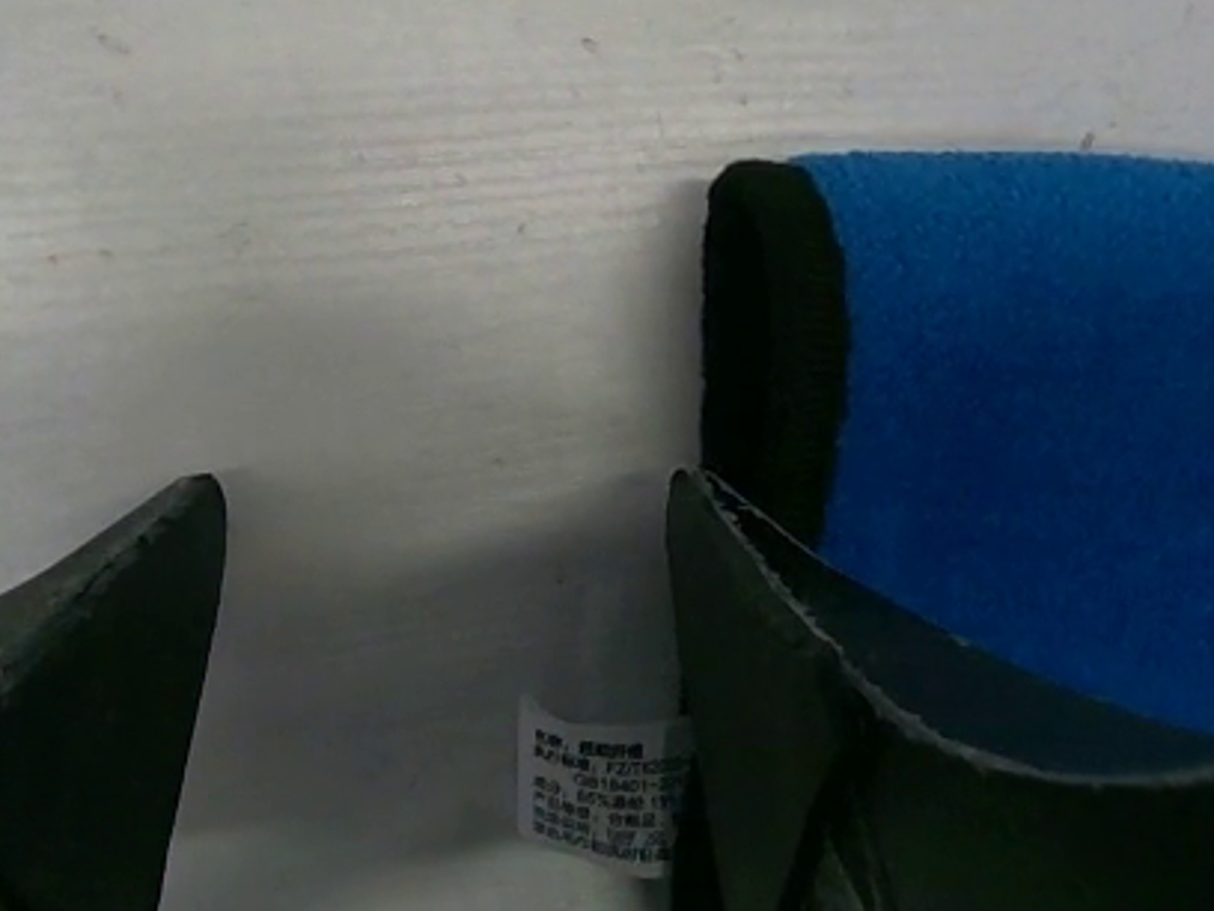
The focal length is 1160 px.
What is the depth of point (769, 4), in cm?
16.5
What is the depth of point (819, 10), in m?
0.166
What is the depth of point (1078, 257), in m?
0.152
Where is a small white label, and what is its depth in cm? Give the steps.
Location: (599, 781)
Edges: (515, 785), (681, 789)
Size in the image = √((681 - 515)² + (789 - 785)²) = 166 px
Real size ≈ 2.3 cm
Distance = focal length · real size / size in the image = 1160 · 2.3 / 166 = 16.1 cm
